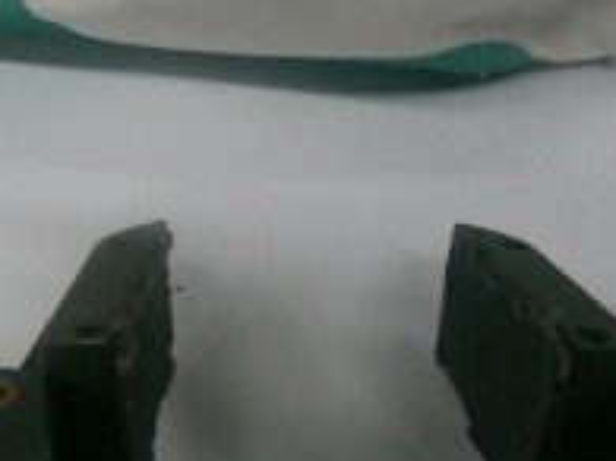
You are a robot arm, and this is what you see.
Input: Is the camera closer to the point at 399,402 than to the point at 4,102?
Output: yep
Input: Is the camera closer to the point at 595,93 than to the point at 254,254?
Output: nope
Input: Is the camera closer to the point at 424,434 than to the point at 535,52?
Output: yep
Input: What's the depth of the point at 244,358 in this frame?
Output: approximately 114 millimeters
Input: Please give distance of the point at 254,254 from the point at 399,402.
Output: approximately 36 millimeters
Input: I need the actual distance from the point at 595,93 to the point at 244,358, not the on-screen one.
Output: approximately 92 millimeters
